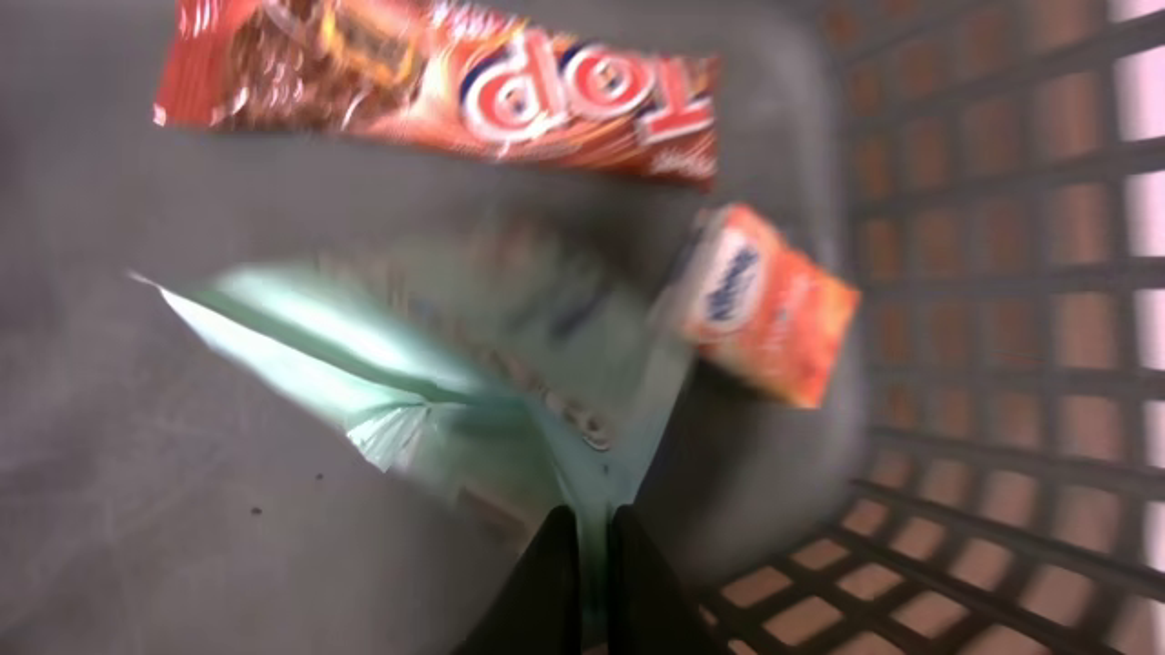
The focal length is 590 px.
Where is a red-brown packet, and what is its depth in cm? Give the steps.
Position in the image: (434, 73)
Opposite edges: (173, 47), (711, 110)
Size in pixels = sqrt((711 - 173)^2 + (110 - 47)^2) = 542 px
True size ≈ 16.4 cm
Depth = focal length * true size / size in pixels = 590 * 16.4 / 542 = 17.9 cm
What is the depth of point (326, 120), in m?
0.162
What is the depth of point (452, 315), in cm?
18.9
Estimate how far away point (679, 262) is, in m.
0.222
